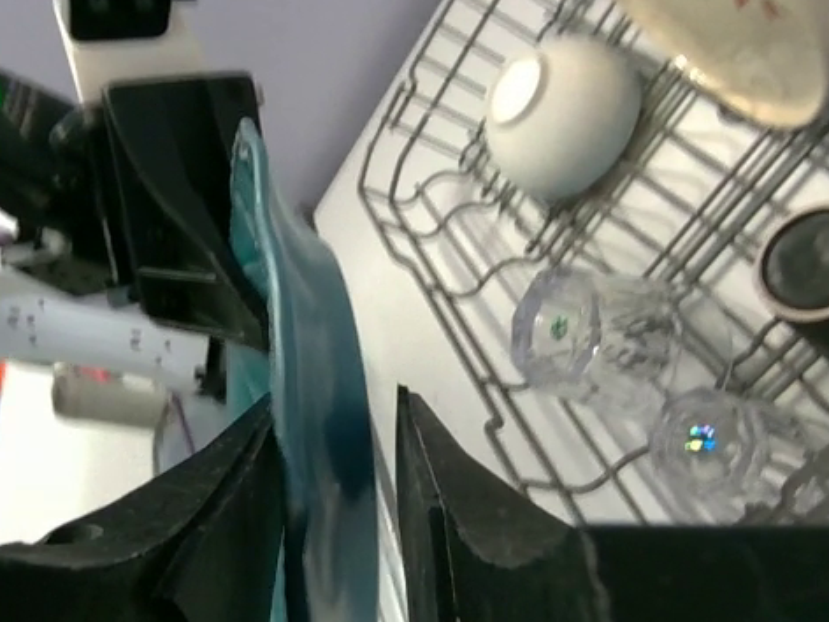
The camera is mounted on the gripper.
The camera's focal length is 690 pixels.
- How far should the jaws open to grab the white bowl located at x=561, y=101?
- approx. 10.4 centimetres
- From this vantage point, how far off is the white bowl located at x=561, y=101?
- approx. 45.8 centimetres
